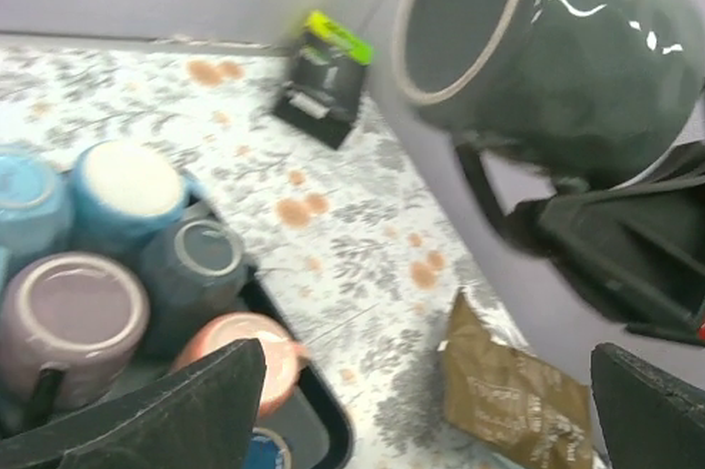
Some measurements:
Prompt: On a mirror-reversed display of this view, which side of the dark grey mug at (551, 53) would the purple mug at (73, 317) show up on, left or right?
Response: Right.

Prompt: To get the dark grey mug at (551, 53) sharp after focusing on the purple mug at (73, 317), would the focus have to move farther out?
Response: No.

Prompt: Suppose the dark grey mug at (551, 53) gets bumped leftward in the photo. Does that move it toward the centre?
Response: Yes.

